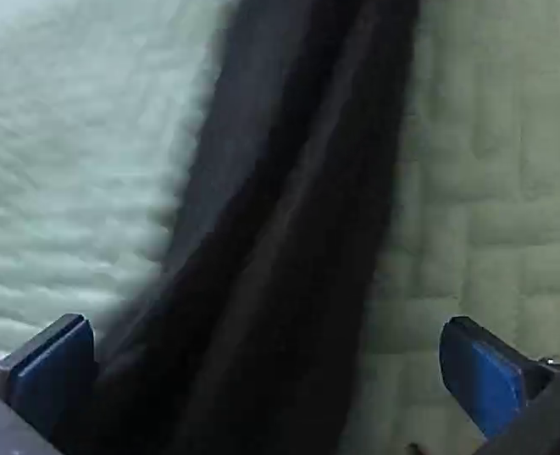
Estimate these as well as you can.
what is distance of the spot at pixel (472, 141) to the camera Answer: 18.9 cm
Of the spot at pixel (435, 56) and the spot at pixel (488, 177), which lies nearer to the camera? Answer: the spot at pixel (488, 177)
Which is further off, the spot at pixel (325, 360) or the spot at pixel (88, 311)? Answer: the spot at pixel (88, 311)
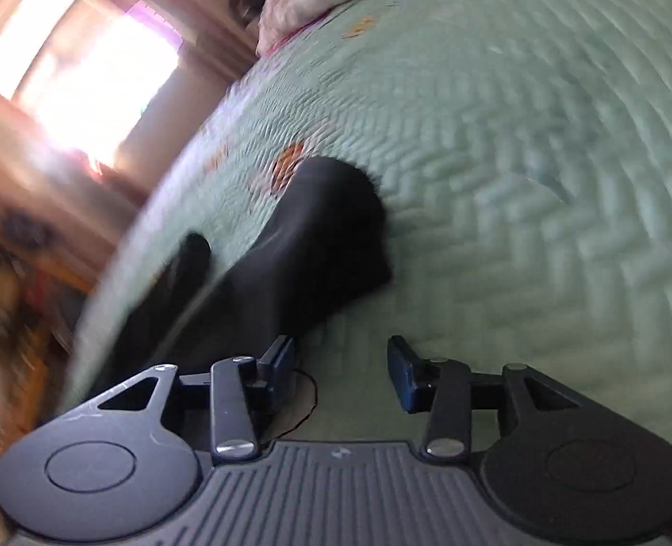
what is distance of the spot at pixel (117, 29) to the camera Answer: 172.3 cm
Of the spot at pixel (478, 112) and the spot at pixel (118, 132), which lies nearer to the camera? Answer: the spot at pixel (478, 112)
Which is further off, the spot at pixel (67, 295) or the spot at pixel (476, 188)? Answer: the spot at pixel (67, 295)
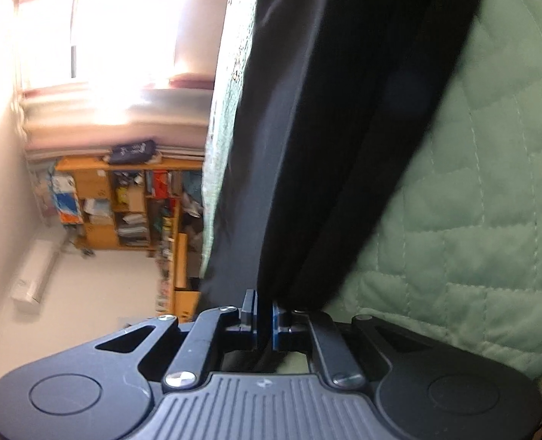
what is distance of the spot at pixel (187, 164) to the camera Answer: 244.7 cm
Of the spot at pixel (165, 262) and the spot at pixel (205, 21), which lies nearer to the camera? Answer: the spot at pixel (205, 21)
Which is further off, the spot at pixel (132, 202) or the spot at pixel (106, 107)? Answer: the spot at pixel (132, 202)
